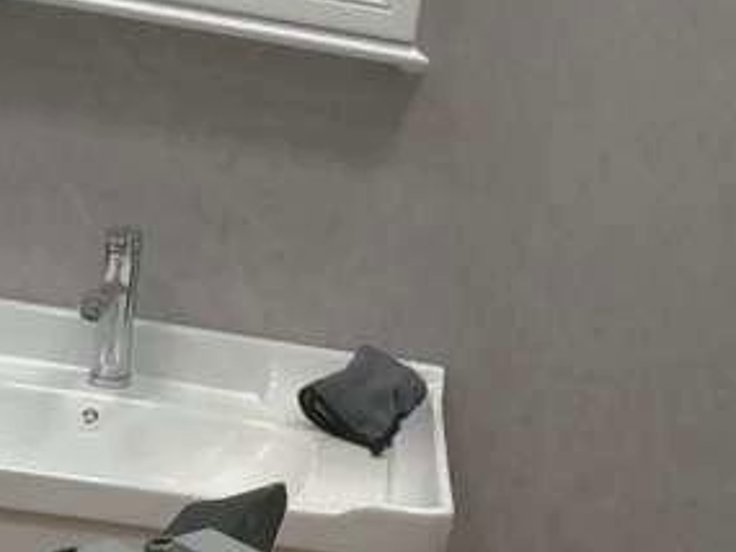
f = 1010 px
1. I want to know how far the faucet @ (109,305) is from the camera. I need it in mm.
1072 mm
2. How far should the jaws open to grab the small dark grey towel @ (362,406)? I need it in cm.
8.7 cm
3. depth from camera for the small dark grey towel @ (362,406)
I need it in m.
1.080 m
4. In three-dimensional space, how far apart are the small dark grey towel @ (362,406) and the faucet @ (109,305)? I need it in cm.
29.2 cm
